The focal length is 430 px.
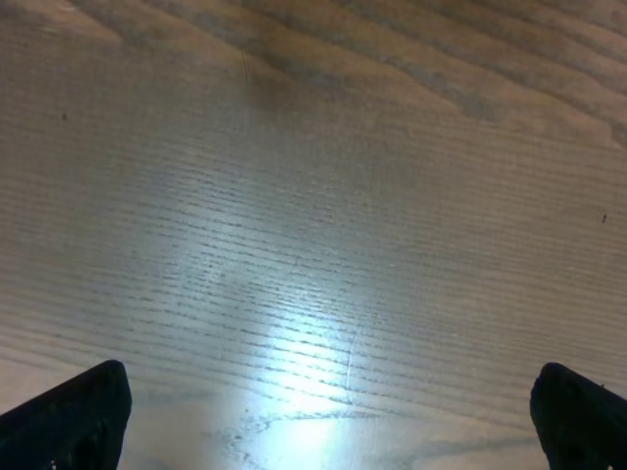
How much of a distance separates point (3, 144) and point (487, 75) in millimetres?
239

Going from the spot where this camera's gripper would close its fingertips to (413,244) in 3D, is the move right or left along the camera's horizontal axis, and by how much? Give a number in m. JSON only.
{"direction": "right", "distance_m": 0.053}

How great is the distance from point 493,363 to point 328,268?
12.1cm

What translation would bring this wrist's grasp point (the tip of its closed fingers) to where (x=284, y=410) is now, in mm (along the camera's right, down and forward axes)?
(-20, 74, 166)

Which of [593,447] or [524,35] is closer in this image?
[593,447]

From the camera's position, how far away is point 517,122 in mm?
212

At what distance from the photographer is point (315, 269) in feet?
0.767

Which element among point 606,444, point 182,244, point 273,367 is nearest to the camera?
point 606,444

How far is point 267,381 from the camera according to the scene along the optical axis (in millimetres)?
255

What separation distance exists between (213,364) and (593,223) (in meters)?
0.231

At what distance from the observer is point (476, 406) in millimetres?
265

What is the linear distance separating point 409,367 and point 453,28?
187 millimetres

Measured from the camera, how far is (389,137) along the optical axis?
0.213 metres

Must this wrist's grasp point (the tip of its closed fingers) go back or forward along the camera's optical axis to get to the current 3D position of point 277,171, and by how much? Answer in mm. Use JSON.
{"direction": "forward", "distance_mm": 122}

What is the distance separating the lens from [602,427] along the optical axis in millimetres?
71

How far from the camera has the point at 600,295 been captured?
0.244 metres

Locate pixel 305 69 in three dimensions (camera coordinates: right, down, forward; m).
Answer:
(-0.004, -0.079, 0.202)

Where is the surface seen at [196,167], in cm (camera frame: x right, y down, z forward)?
(-5.9, -3.4, 21.5)

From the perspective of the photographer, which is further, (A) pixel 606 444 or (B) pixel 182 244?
(B) pixel 182 244

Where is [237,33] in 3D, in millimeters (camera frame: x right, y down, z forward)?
(-35, -93, 197)

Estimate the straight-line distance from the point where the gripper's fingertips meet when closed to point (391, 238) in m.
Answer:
0.144

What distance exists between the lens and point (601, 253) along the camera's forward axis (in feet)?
0.773

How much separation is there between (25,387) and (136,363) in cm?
6.7

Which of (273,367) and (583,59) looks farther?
(273,367)

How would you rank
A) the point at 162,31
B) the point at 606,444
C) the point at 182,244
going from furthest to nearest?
the point at 182,244 > the point at 162,31 > the point at 606,444

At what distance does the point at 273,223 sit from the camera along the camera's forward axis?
22.5 cm

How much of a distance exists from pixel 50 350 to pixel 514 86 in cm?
28.9
